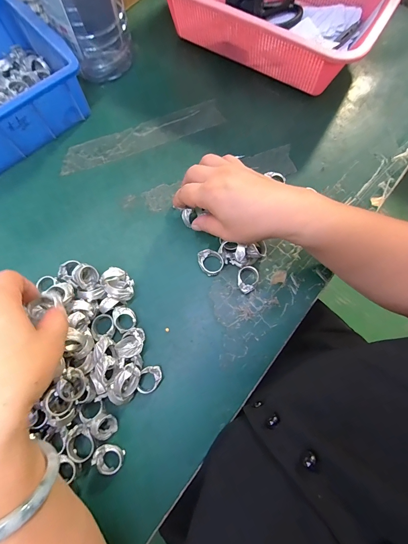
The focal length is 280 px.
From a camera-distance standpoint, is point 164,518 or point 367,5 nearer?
point 164,518

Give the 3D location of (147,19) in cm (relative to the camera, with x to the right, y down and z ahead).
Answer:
(-9.1, -41.0, 44.6)

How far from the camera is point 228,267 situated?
0.324 m

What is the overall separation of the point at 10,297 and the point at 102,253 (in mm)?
149

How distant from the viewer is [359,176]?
36.2 centimetres

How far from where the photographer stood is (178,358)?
0.297 meters

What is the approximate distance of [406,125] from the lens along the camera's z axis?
386 mm

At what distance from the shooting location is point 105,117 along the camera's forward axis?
15.18 inches

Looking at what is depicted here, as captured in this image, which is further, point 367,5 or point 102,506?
point 367,5

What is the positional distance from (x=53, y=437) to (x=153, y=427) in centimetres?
9.6

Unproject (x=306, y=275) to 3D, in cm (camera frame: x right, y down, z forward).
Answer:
(12.1, 0.5, 32.5)

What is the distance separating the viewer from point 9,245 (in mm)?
331

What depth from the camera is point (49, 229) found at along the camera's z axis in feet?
1.103

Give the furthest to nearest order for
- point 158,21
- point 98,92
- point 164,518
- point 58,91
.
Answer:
point 158,21, point 98,92, point 58,91, point 164,518

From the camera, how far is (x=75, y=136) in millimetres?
376

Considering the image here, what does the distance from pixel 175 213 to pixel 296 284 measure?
0.171 m

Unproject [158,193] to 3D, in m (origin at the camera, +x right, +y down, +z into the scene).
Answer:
(-0.059, -0.102, 0.356)

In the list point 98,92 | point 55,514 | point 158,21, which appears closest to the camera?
point 55,514

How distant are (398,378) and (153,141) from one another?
0.375 meters

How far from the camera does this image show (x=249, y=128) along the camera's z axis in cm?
38.2

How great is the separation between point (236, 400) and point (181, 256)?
169mm

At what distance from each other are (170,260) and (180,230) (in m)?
0.041

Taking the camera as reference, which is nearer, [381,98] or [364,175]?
[364,175]
